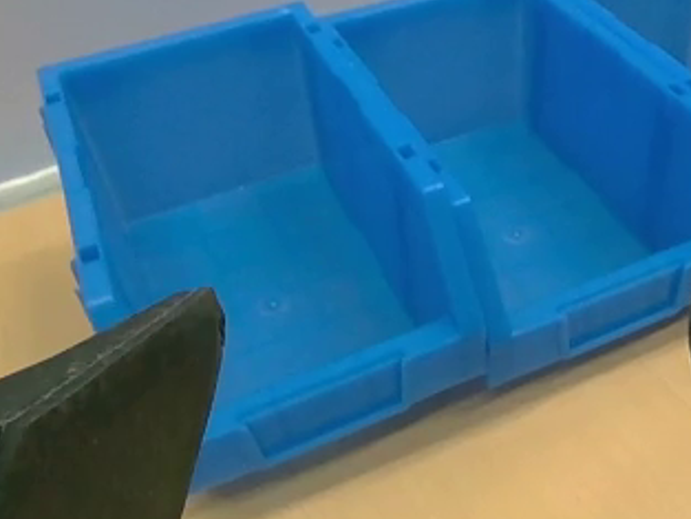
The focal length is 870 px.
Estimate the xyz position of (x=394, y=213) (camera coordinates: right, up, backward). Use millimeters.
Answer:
(25, 23, -428)

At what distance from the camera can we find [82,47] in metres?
0.60

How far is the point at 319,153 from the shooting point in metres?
0.56

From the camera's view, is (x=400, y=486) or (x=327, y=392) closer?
(x=327, y=392)

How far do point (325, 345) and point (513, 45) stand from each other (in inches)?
9.69

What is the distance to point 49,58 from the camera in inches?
23.33

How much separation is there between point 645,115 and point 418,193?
162 millimetres

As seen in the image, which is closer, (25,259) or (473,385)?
(473,385)

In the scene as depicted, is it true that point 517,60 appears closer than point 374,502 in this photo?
No

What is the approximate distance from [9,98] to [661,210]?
422mm

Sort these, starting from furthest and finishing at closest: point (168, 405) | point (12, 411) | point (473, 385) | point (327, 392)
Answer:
1. point (473, 385)
2. point (327, 392)
3. point (168, 405)
4. point (12, 411)

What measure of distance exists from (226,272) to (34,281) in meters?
0.12

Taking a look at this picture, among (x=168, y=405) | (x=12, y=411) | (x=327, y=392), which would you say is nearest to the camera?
(x=12, y=411)

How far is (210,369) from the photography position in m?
0.15

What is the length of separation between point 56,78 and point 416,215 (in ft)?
0.72

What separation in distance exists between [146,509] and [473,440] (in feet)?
1.02

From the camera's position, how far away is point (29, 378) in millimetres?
110

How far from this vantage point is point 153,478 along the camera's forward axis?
0.13 meters

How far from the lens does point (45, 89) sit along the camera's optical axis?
47.6cm

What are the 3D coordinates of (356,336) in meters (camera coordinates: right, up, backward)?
(0.007, -0.041, -0.469)

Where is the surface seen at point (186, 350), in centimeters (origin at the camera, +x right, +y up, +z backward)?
(-2.4, -1.4, -14.1)

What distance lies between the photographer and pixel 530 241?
0.51 metres

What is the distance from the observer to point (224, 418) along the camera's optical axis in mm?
369
